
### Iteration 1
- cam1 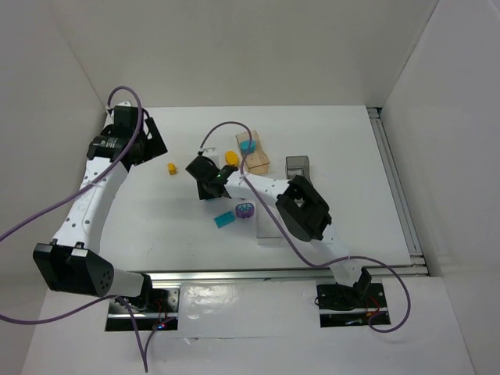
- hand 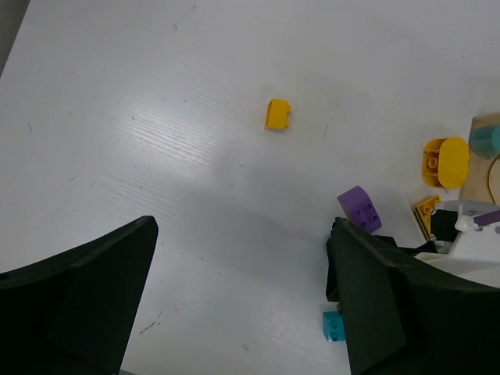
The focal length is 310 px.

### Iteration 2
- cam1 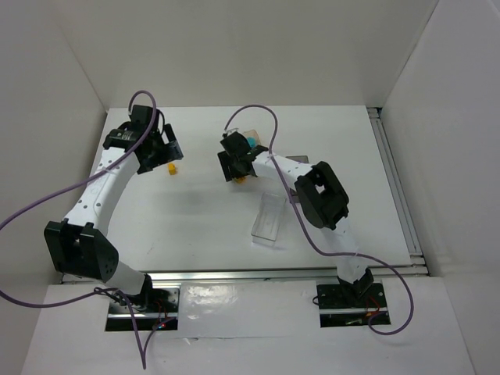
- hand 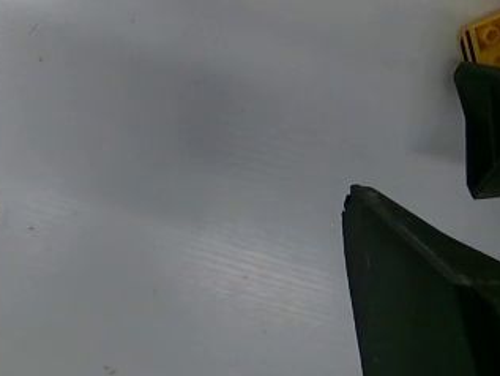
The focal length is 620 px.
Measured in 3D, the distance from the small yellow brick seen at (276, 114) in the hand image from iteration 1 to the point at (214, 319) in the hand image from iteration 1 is 10.3 inches.
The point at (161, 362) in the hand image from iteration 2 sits 15.4 inches from the camera.
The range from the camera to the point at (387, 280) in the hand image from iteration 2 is 4.5 inches.
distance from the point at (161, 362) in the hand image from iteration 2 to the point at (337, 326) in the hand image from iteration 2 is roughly 4.5 inches
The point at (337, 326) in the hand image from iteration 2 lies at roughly 16.4 inches from the camera.
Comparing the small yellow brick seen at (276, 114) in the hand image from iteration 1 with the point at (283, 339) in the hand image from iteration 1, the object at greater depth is the point at (283, 339) in the hand image from iteration 1.
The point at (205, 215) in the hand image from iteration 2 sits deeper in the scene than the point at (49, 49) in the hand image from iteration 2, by 2.3 inches.
